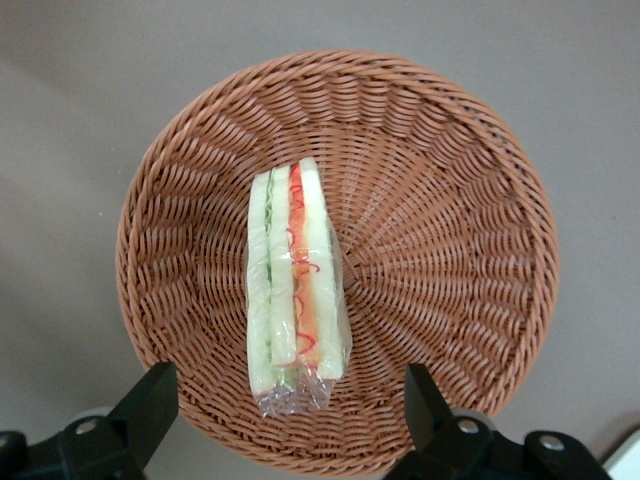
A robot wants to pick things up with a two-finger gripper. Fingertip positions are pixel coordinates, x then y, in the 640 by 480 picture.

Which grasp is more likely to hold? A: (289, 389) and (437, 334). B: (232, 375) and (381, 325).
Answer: B

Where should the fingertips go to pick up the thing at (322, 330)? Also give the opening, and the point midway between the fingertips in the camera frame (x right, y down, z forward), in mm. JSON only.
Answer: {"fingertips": [[226, 340], [367, 299]], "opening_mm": 83, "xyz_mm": [-15, 42, 215]}

